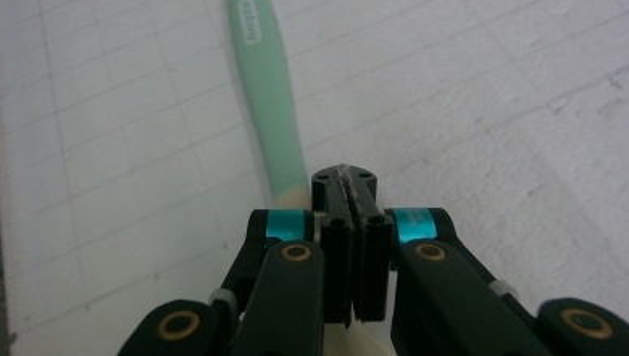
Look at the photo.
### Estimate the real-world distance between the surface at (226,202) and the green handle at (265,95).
43 mm

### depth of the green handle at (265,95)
132 mm

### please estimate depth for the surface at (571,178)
112 mm

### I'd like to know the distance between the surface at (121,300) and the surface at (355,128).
96 mm

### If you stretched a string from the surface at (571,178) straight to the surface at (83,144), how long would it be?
171 mm

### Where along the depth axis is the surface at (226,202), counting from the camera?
118 mm

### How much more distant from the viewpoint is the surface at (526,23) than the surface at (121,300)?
26 mm

